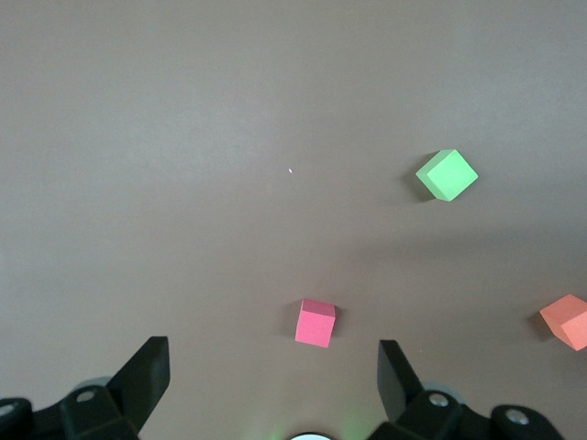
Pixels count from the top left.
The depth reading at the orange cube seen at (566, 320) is 60.9 cm.
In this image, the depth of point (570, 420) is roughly 69.9 cm.
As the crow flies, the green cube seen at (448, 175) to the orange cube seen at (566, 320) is 33.4 cm.
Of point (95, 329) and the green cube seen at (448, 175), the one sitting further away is point (95, 329).
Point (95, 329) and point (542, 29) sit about 97.5 cm from each other.
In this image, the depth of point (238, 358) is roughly 70.7 cm.
